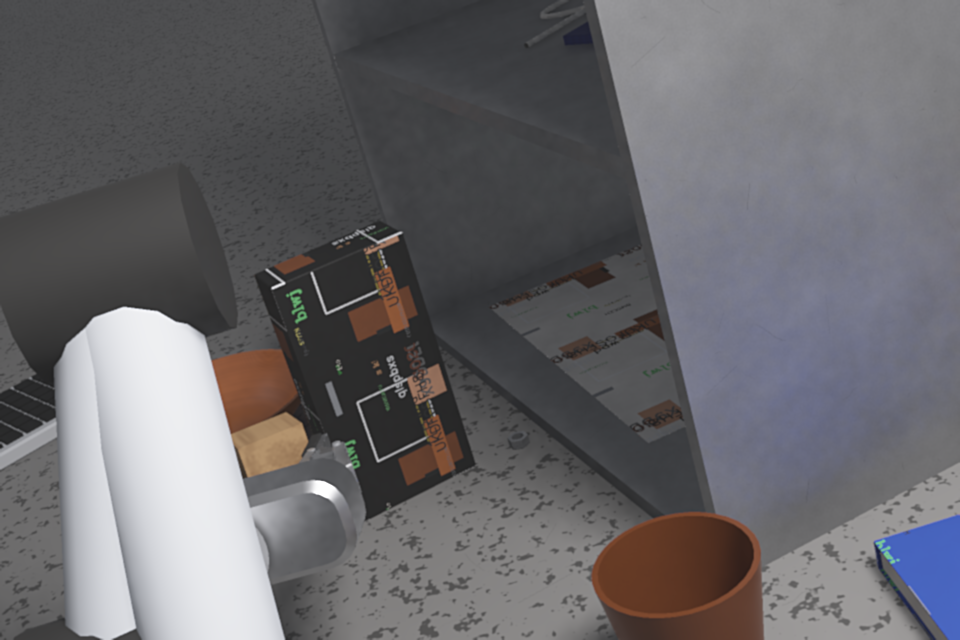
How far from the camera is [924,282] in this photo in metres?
0.73

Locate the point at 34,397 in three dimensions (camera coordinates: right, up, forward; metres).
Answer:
(-0.400, -0.070, 1.211)

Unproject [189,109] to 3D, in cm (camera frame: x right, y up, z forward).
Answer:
(-47.7, 34.6, 221.3)

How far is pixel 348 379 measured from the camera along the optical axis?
0.86 metres

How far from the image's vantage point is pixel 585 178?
1166 mm

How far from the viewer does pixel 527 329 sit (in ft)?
3.50

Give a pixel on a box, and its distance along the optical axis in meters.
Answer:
(369,363), 0.863 meters

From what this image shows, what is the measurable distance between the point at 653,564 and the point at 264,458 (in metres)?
0.24

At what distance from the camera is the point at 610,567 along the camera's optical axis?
0.65m

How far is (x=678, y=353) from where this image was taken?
0.68m

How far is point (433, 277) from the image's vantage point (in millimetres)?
1135

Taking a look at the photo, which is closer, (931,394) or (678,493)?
(931,394)

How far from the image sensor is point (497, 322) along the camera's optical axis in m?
1.09

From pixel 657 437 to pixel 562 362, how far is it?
0.15 meters

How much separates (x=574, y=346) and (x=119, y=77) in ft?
6.20

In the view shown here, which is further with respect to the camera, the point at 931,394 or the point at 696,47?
the point at 931,394

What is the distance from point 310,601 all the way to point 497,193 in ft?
1.42

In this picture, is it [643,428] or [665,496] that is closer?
[665,496]
